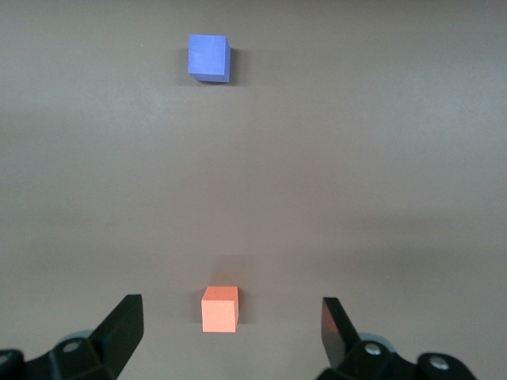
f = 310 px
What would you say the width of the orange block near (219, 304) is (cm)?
6.4

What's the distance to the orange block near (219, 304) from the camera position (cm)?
54.9

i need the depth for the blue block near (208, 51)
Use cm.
48.1

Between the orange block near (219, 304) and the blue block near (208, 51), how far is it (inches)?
16.9

